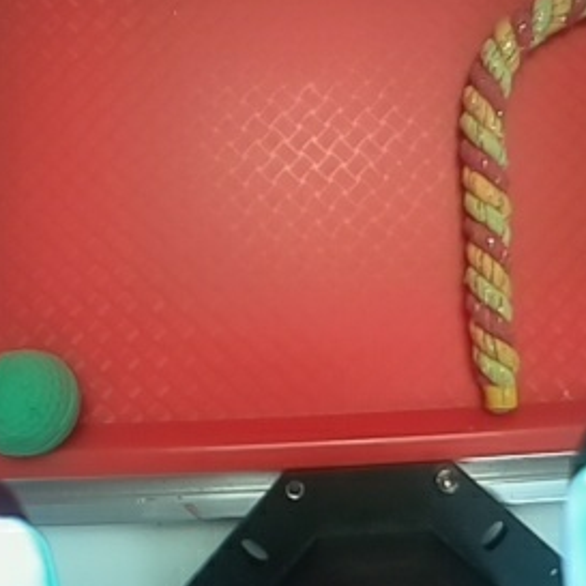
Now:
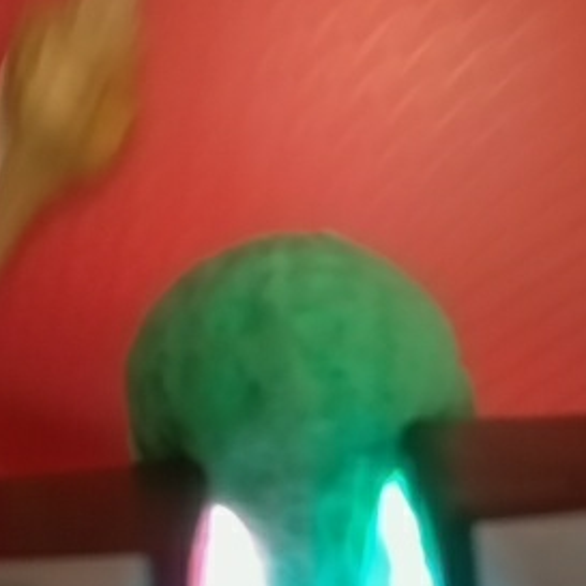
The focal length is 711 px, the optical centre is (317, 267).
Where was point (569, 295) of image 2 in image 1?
[246, 269]
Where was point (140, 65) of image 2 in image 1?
out of view
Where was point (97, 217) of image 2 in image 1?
out of view
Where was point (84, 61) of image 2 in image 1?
out of view
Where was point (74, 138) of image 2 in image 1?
out of view
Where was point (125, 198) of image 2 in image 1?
out of view
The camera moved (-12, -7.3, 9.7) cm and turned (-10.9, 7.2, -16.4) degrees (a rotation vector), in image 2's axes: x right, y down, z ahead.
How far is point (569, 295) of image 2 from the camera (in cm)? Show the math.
Match in image 1: (246, 269)
Lens distortion: small
Corrected for the turn = (246, 269) rotated by (10.9, -7.2, 16.4) degrees = (175, 98)
Disparity in x = 175 - 569 = -394 px
Pixels from centre = 175 - 317 = -142 px
Depth = (focal length × move right - pixels from centre × move ahead) / disparity = (711 × (-12) - (-142) × 9.7) / (-394) = (-8532 - (-1377.4)) / (-394) = -7154.6 / (-394) = 18.2 cm
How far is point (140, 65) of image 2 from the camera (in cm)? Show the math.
Match in image 1: out of view, so can't triangulate
Depth ≈ 15.8 cm
